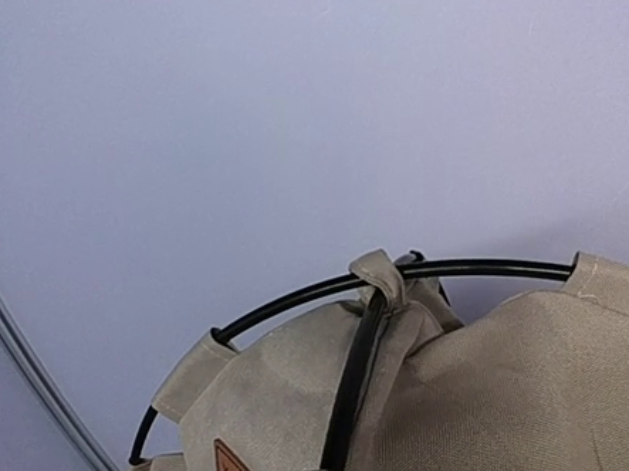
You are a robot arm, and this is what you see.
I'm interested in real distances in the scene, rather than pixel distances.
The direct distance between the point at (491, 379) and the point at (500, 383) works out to 0.5cm.
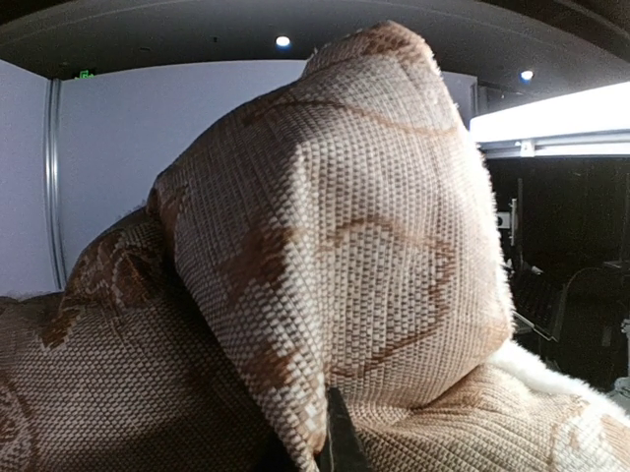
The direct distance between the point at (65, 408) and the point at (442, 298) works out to 11.5cm.
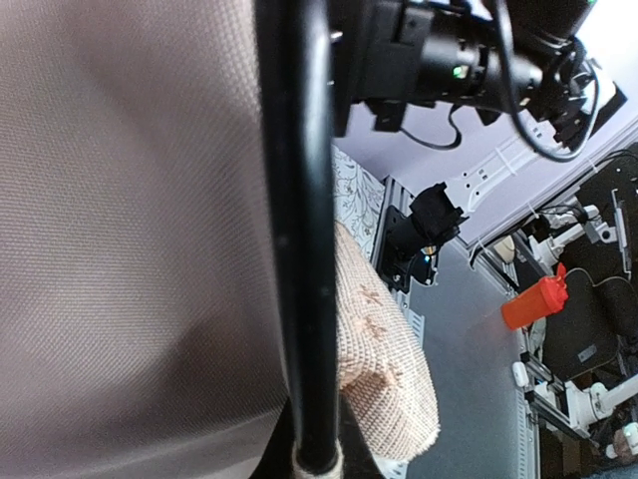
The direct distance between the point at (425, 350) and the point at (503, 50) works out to 45.5cm.
